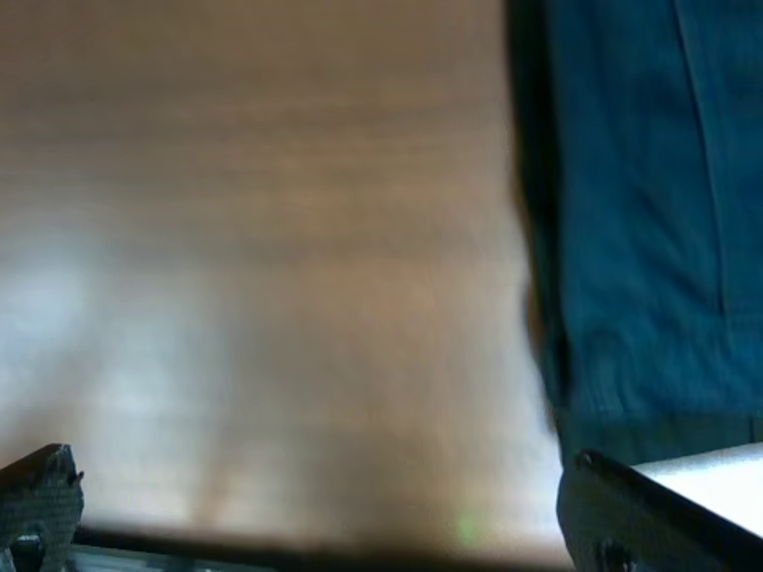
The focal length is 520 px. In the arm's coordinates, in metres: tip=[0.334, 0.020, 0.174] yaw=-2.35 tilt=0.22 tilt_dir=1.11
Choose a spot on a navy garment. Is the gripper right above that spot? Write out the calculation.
Navy garment: at (685, 255)
Spot straight below the gripper: (401, 179)
Gap right in the image ≈ 0.125 m
Gap up in the image ≈ -0.018 m
Image right, in the arm's axes = (cos(yaw), sin(yaw)) = (cos(-2.35), sin(-2.35)) = (-0.703, -0.711)
Image up, in the arm's axes = (-sin(yaw), cos(yaw)) = (0.711, -0.703)
Move = gap right × image right + gap up × image up = 0.125 × (-0.703, -0.711) + (-0.018) × (0.711, -0.703) = (-0.101, -0.076) m
New position = tip + move = (0.334, 0.020) + (-0.101, -0.076) = (0.233, -0.056) m
Distance to move = √((-0.101)² + (-0.076)²) = 0.126 m
Lined up (within 0.02 m)? 0.126 ≥ 0.02, so no
